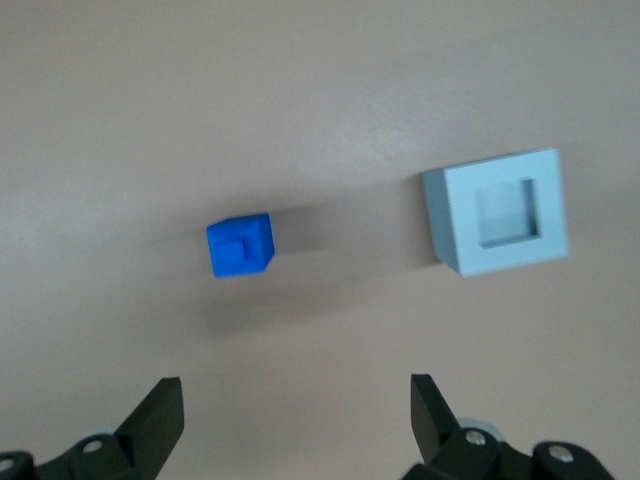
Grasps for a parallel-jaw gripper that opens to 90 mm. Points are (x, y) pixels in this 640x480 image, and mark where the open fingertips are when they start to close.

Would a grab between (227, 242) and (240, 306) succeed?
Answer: No

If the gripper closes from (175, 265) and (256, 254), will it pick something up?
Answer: No

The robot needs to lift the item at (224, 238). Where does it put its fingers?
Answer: [[206, 250], [278, 240]]

